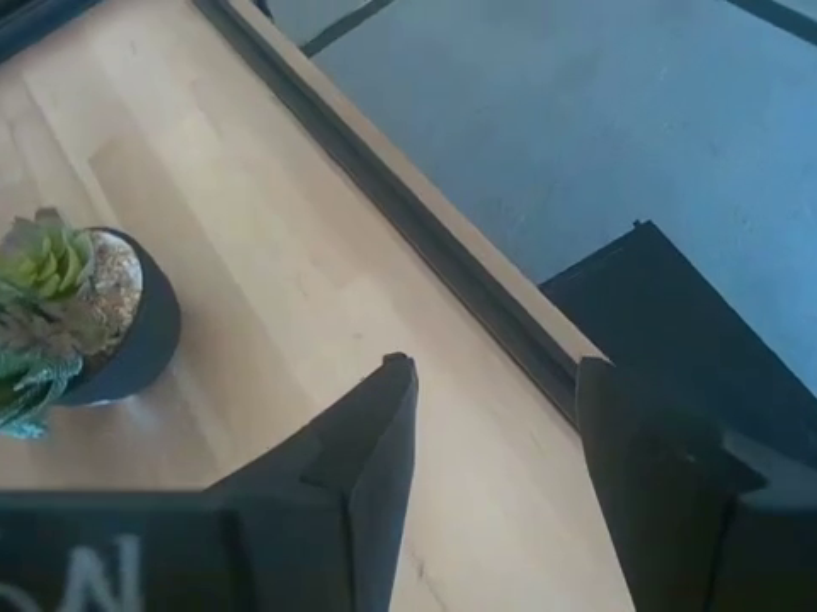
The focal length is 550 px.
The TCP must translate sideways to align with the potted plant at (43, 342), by 19.5 centimeters left.
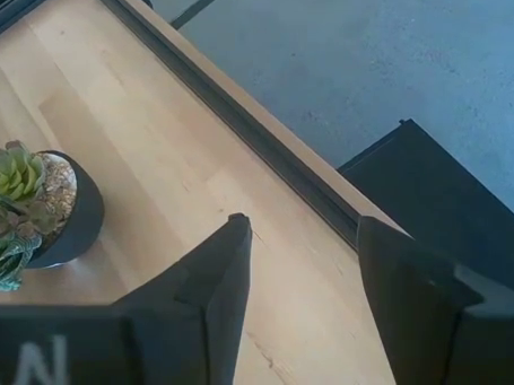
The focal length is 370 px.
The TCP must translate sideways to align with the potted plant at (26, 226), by 18.7 centimeters left.
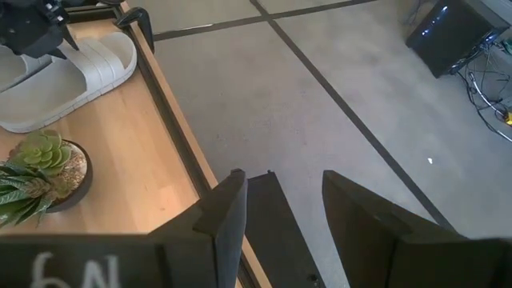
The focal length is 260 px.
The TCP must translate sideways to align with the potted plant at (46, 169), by 27.7 centimeters left.
